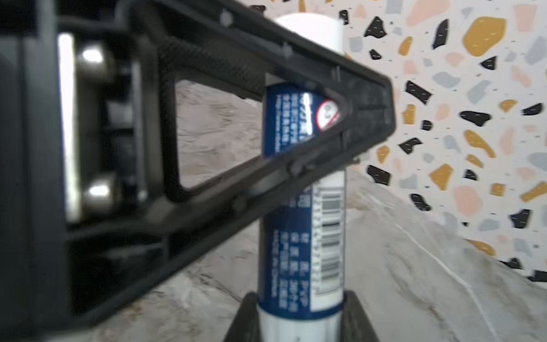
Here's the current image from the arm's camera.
measured depth of pixel (454, 296) (centimetres): 49
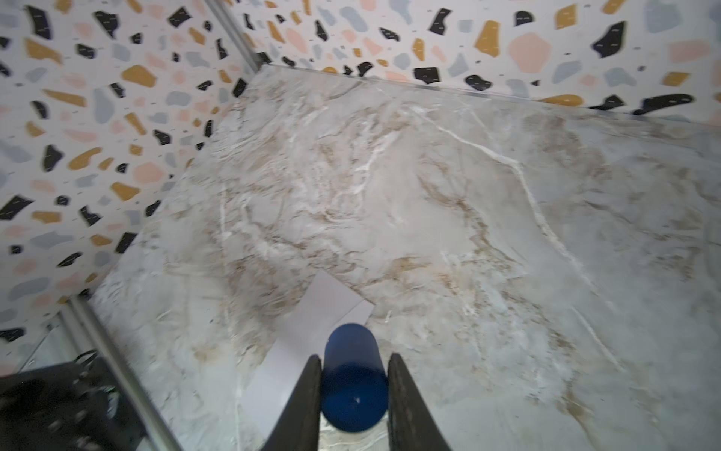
measured depth of pixel (164, 200) (centimetres): 63
